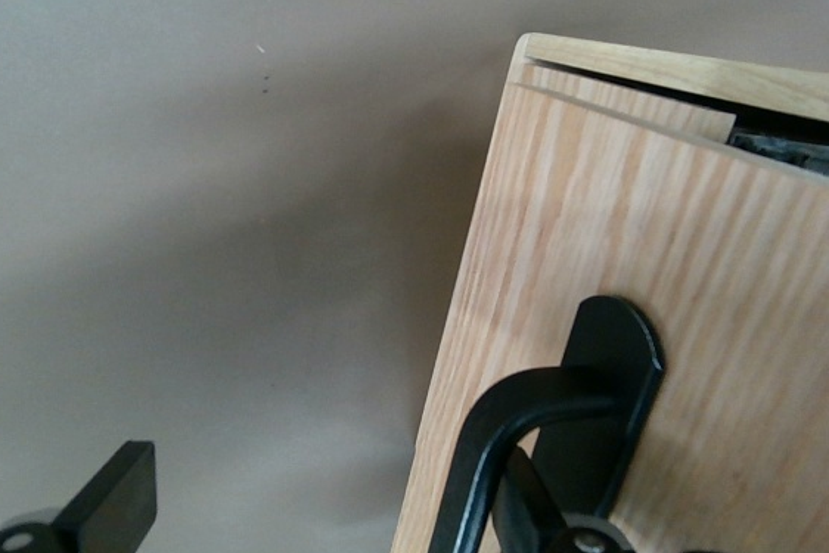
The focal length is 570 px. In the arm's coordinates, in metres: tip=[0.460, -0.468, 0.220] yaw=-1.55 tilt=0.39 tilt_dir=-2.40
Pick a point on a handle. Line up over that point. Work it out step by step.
Handle: at (505, 426)
Spot straight below the gripper: (247, 182)
Offset right in the image ≈ 0.040 m
Offset up in the image ≈ 0.017 m, after correcting for the viewing angle (in raw pixels, the point is below the landing spot)
Image right, in the arm's axes = (cos(yaw), sin(yaw)) = (cos(-1.55), sin(-1.55)) = (0.021, -1.000)
Image up, in the arm's axes = (-sin(yaw), cos(yaw)) = (1.000, 0.021)
Move = offset right · image right + offset up · image up = 0.040 · (0.021, -1.000) + 0.017 · (1.000, 0.021) = (0.018, -0.040) m
Goal = tip + move = (0.460, -0.468) + (0.018, -0.040) = (0.478, -0.508) m
Distance to move = √(0.018² + (-0.040)²) = 0.044 m
Lined up before moving (within 0.02 m)? 0.044 ≥ 0.02, so no
